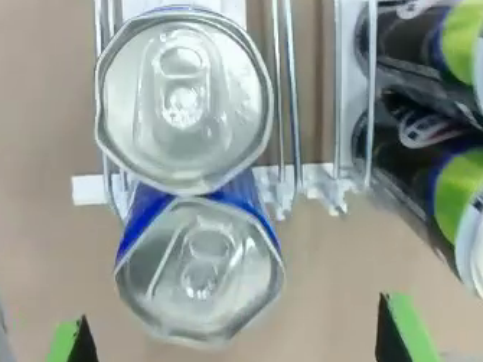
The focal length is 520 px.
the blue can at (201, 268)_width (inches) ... 2.0
